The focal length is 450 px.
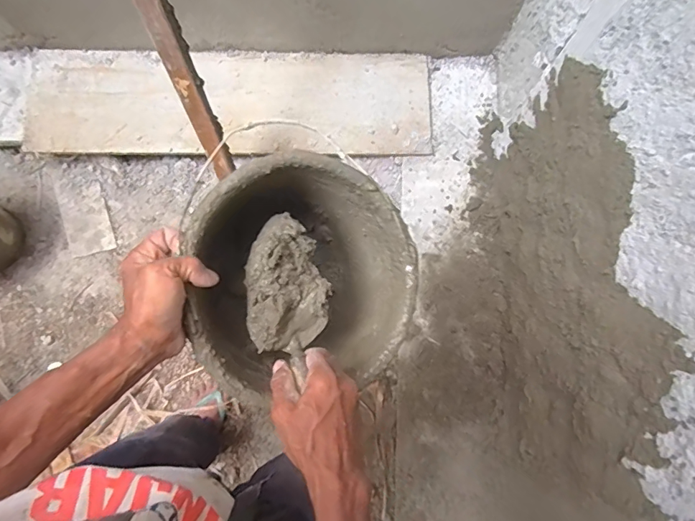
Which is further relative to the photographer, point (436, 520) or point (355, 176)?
point (436, 520)

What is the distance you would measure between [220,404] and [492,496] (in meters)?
0.795

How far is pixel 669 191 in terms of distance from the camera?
68.2 cm

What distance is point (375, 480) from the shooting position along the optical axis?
4.242 ft

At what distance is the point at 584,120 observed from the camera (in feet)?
2.966

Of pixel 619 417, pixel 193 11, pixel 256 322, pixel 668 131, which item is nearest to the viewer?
pixel 256 322

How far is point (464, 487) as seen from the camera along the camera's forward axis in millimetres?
1248

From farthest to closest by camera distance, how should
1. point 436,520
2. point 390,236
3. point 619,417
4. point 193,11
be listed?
point 193,11 > point 436,520 > point 619,417 > point 390,236

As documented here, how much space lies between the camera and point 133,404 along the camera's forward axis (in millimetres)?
1355

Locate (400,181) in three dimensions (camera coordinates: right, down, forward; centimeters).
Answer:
(17.4, -25.5, 147.2)

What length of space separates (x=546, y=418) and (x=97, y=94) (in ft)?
5.261

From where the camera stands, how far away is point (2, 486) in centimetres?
35.0

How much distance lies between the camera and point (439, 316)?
136.0 cm

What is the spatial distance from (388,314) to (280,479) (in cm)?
33.6

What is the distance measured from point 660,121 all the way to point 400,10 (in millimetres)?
897

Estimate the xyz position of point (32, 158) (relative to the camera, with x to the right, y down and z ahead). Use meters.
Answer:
(-1.036, -0.337, 1.493)

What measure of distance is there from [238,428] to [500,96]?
4.309ft

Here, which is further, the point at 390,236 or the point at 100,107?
the point at 100,107

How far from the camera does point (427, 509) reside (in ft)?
4.093

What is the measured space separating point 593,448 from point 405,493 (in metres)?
0.624

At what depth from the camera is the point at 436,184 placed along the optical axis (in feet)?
4.739

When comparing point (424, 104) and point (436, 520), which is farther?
point (424, 104)

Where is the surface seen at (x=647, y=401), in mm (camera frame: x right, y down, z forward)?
(466, 219, 705)
